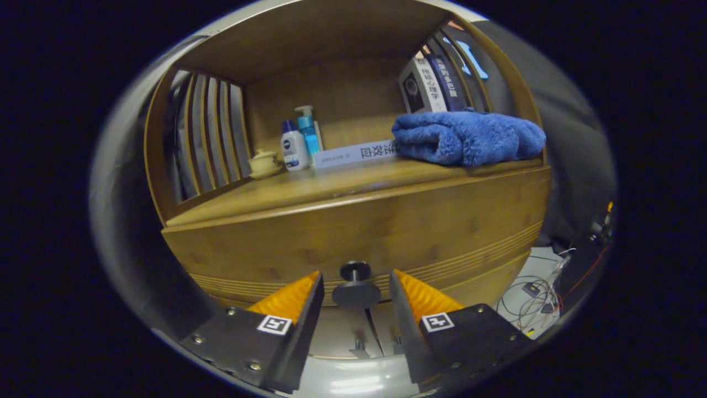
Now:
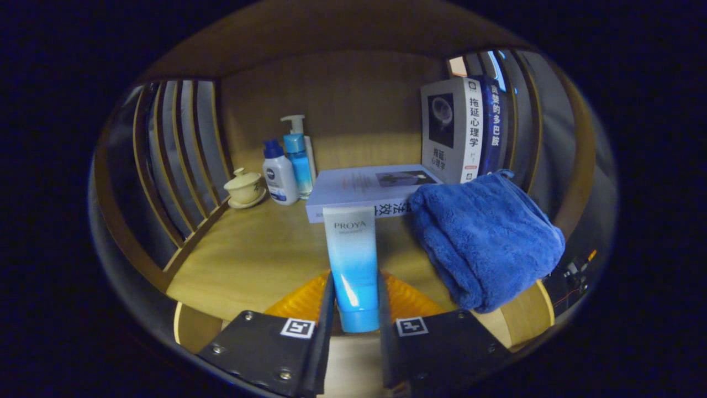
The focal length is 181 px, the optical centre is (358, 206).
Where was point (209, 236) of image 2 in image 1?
[228, 193]
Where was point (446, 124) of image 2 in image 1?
[416, 94]
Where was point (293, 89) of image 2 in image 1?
[303, 91]
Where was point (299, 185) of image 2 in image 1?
[309, 156]
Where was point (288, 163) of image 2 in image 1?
[300, 136]
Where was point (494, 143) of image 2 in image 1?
[453, 95]
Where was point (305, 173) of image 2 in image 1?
[314, 147]
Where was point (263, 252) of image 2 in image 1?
[274, 183]
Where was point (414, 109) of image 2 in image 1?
[396, 96]
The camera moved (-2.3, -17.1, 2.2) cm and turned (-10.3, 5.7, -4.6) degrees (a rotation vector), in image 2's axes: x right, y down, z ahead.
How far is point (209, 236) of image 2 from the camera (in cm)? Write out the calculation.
Same point in image 1: (228, 193)
Lens distortion: too large to triangulate
Depth by eye ≈ 24.3 cm
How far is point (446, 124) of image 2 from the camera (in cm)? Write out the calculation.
Same point in image 1: (416, 94)
Lens distortion: too large to triangulate
Depth by eye ≈ 25.2 cm
